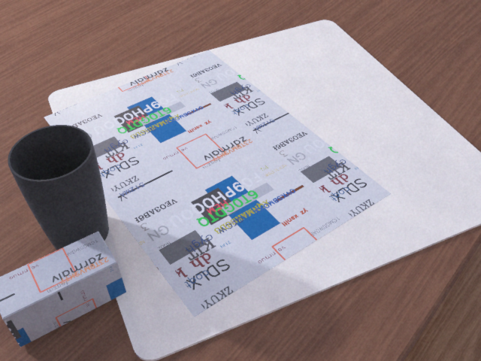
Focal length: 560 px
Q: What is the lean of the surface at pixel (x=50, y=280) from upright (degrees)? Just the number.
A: 90
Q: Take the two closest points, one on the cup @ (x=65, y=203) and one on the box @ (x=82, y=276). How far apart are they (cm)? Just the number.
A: 1.3
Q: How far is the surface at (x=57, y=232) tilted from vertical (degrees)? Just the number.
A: 5
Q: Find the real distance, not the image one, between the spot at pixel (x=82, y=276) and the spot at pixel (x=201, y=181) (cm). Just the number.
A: 15.7
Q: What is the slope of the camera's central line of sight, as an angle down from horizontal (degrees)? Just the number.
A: 46
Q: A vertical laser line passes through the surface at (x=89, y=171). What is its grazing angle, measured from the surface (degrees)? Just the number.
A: 1
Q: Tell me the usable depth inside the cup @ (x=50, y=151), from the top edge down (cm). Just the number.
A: 9.1
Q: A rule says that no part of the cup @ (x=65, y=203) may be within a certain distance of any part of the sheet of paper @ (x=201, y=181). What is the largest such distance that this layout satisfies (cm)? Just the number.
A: 1.1
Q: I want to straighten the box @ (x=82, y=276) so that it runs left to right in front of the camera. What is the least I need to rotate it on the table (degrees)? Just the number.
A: 33
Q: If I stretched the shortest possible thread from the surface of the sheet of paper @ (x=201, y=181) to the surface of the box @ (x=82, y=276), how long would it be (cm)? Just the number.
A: 2.9
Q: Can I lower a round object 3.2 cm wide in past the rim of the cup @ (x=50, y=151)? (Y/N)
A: Y.
